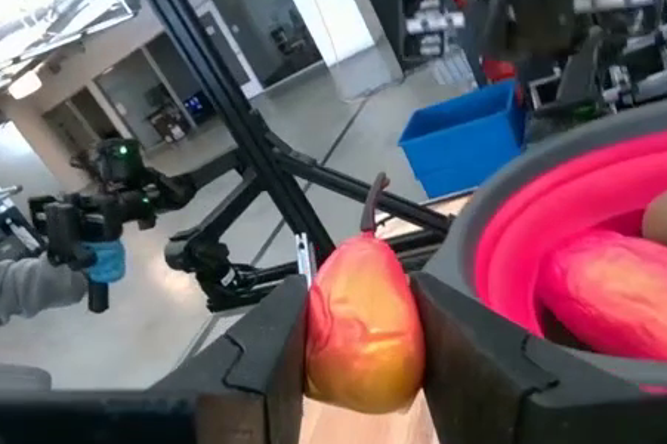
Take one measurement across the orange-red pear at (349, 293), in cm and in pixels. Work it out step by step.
True span ≈ 2.0 cm
Edge pixels: (309, 293), (411, 293)
Span in the image = 411 − 309 = 102 px
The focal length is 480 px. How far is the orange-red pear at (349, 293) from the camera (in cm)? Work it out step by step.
Depth = focal length × true span ÷ span in the image = 480 × 2.0 ÷ 102 = 9.4 cm
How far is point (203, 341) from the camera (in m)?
2.546
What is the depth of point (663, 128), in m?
0.264
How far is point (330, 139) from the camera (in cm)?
410.7
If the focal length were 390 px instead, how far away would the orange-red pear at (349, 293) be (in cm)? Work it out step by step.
Depth = focal length × true span ÷ span in the image = 390 × 2.0 ÷ 102 = 7.6 cm
